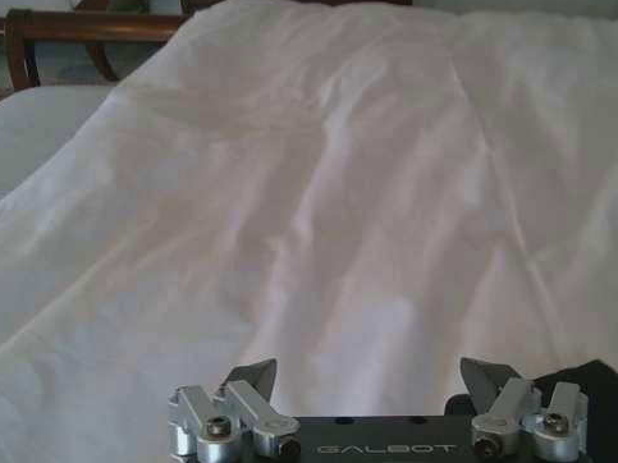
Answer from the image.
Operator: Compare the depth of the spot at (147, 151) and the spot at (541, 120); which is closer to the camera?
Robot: spot at (147, 151)
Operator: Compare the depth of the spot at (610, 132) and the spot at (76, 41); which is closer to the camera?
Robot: spot at (610, 132)
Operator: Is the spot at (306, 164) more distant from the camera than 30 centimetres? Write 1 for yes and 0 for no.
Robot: 1
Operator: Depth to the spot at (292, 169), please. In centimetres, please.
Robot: 53.6
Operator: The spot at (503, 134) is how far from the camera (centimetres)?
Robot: 58.0
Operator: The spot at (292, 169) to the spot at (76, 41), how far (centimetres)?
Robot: 96.6
